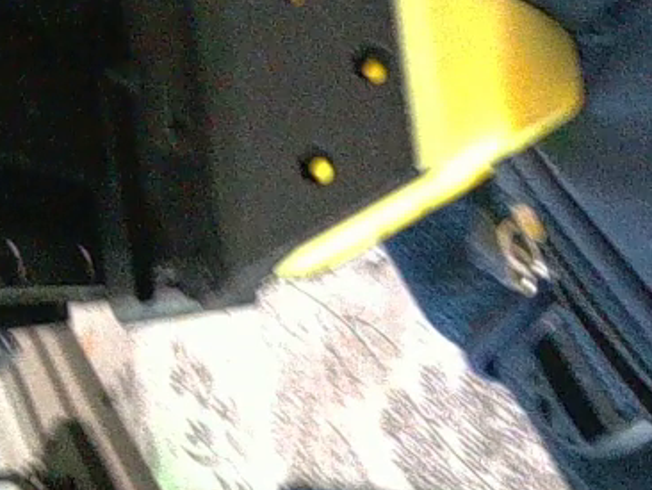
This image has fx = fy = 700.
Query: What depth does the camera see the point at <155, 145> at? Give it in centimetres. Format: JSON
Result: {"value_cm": 11.8}
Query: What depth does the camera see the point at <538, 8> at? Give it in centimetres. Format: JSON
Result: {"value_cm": 12.8}
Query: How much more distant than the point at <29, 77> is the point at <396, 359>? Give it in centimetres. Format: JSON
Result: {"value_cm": 13.2}
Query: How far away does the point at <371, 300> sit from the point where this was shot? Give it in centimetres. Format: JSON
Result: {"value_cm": 24.8}
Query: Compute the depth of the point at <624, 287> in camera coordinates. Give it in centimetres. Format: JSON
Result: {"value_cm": 11.9}
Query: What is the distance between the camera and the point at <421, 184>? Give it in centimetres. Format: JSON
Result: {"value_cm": 11.1}
